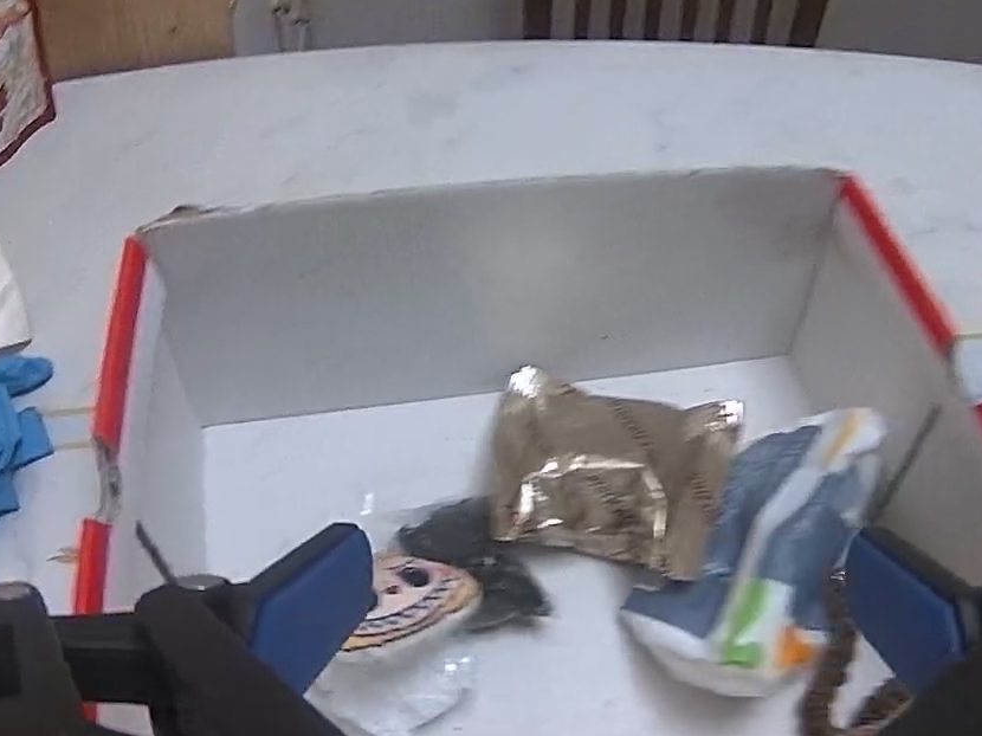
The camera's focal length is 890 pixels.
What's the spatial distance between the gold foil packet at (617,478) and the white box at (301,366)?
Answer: about 5.4 inches
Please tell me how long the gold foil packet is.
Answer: about 3.5 inches
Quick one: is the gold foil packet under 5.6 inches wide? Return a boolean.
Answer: true
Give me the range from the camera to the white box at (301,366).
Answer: about 13.4 inches
